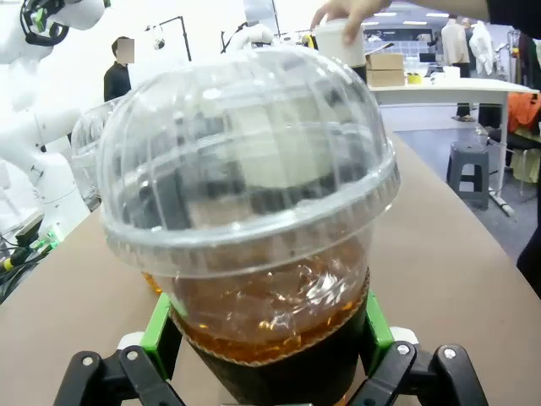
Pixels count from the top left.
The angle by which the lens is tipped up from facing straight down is 66 deg.
